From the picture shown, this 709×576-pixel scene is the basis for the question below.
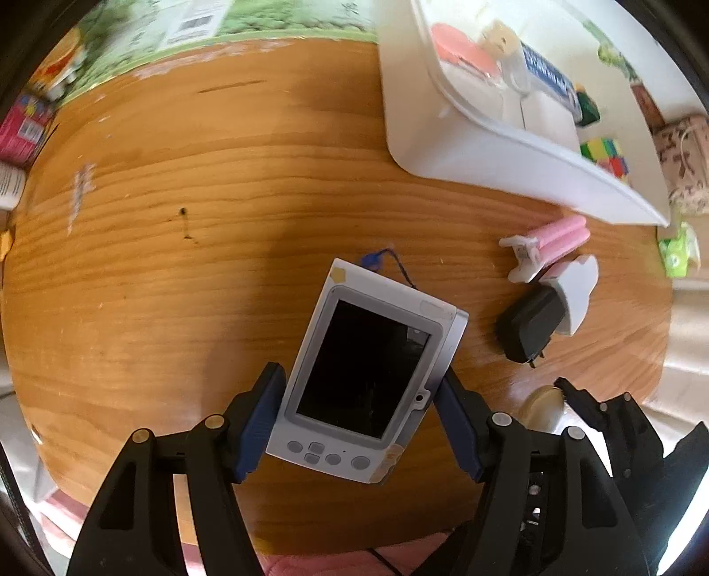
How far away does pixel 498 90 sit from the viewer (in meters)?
0.158

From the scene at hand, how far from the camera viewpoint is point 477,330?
172 millimetres

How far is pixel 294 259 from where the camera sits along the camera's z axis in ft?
0.485

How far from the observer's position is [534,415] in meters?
0.141

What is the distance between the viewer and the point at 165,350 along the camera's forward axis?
0.448ft

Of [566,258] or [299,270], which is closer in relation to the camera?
[299,270]

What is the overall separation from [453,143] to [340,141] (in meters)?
0.077

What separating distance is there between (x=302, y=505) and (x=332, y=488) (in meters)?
0.030

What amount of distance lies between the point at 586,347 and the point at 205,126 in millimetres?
381

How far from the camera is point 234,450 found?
0.065 metres

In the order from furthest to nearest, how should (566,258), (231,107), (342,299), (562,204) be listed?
(566,258) > (562,204) > (231,107) > (342,299)

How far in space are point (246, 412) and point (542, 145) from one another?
151mm

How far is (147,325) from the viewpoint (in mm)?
133

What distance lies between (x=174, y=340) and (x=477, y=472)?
16.6 centimetres

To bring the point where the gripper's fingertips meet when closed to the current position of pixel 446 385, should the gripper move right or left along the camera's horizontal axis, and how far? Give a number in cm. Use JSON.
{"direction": "right", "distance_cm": 3.5}

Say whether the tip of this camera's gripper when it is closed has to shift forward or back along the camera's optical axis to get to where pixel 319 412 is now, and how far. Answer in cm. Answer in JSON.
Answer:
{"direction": "back", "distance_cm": 3.0}

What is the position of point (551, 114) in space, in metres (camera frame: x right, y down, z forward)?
(0.160, -0.148, 0.141)

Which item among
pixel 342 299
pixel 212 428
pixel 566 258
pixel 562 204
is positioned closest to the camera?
pixel 212 428

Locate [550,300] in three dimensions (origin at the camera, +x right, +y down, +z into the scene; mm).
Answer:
(137, 3, 156)

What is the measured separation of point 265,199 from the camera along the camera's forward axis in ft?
0.467

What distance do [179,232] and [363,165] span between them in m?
0.118

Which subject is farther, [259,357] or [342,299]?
[259,357]

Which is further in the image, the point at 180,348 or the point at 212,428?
the point at 180,348

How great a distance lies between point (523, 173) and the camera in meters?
0.121

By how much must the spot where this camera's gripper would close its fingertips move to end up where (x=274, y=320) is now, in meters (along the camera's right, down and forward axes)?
(-0.045, -0.021, 0.017)

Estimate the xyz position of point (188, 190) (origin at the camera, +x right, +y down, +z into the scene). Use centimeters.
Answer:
(-10.0, -6.4, 13.3)

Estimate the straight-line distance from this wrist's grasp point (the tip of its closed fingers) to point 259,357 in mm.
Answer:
58
